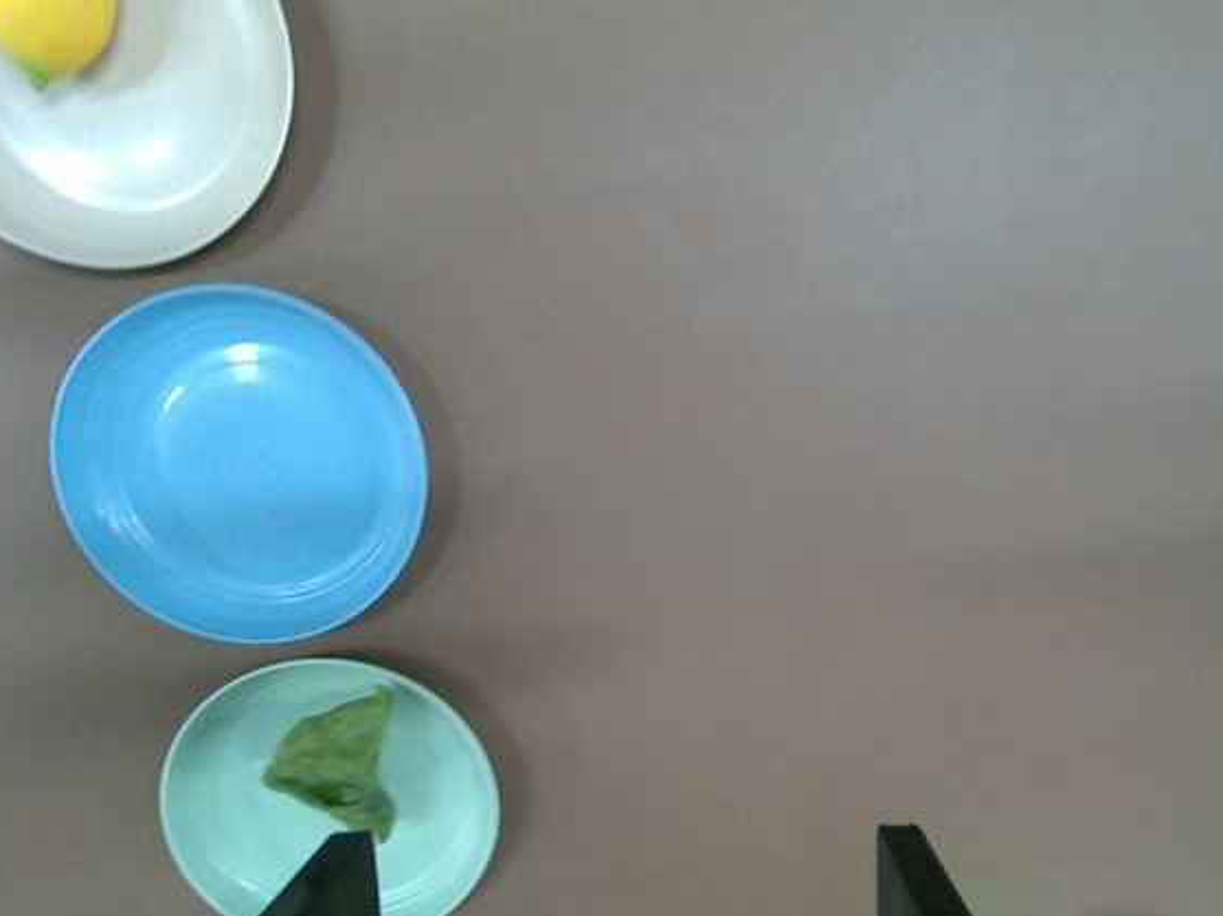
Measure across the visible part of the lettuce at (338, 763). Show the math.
Physical span ~ 5.8 cm
Edges: (269, 762), (381, 764)
Span in pixels = sqrt((381 - 269)**2 + (764 - 762)**2) = 112 px
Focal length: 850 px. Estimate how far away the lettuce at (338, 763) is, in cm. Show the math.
Depth = focal length * physical span / span in pixels = 850 * 5.8 / 112 = 44.0 cm
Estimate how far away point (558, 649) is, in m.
0.526
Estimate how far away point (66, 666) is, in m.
0.505
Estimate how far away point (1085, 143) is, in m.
0.477
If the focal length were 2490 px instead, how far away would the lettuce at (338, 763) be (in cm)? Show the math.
Depth = focal length * physical span / span in pixels = 2490 * 5.8 / 112 = 128.9 cm
